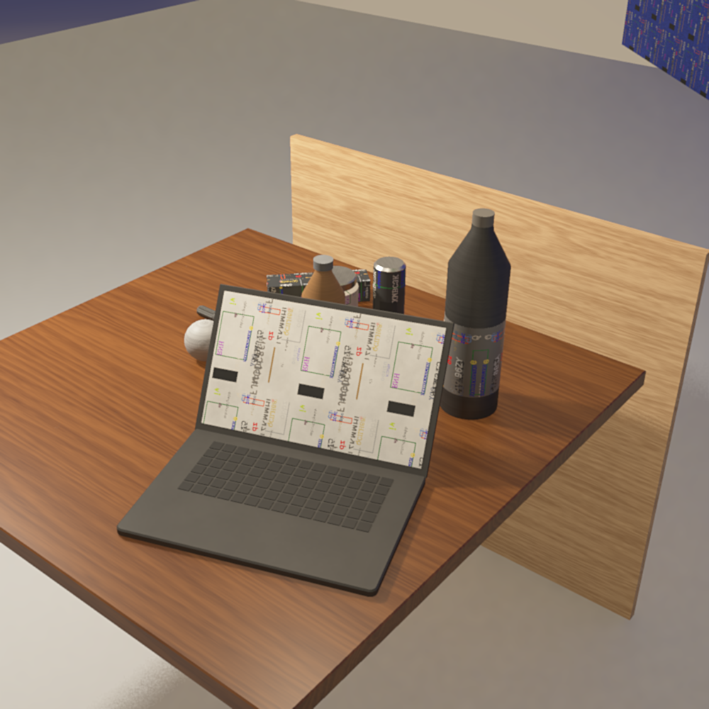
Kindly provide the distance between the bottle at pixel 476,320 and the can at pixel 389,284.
roughly 0.9 feet
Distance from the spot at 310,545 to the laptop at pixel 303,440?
roughly 0.7 feet
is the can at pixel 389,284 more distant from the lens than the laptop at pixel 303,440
yes
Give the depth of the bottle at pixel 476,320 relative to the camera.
roughly 4.6 feet
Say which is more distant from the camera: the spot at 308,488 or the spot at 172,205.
the spot at 172,205
